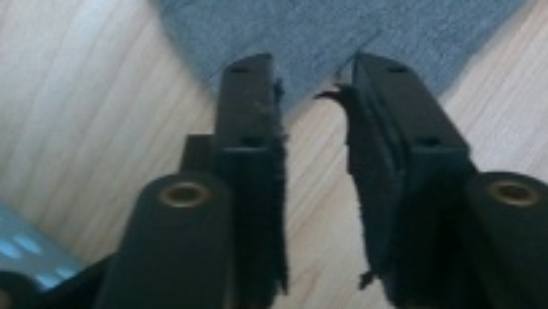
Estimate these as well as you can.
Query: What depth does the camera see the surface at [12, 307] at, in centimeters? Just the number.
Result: 6.2
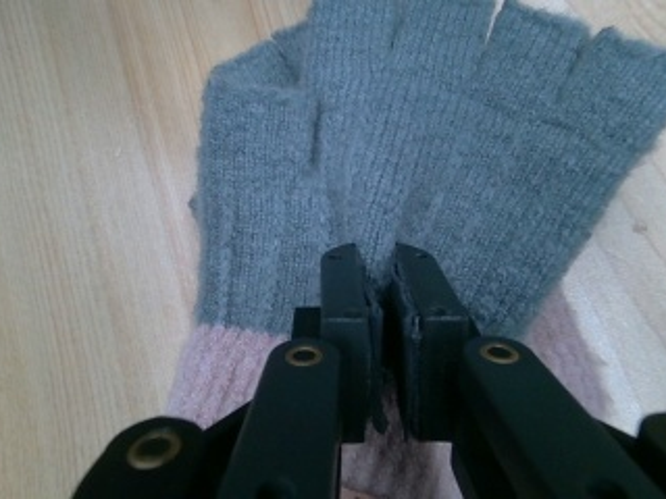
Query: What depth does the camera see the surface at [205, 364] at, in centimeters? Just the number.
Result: 11.0
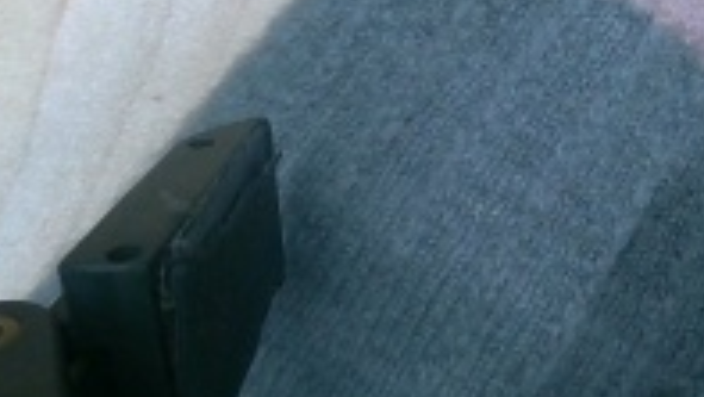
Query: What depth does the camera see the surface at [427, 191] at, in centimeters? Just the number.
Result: 11.0
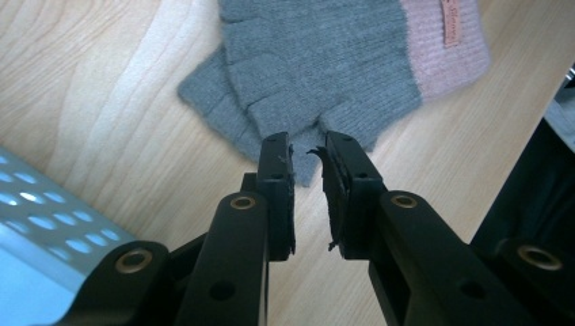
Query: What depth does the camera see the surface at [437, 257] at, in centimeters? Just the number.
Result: 5.8
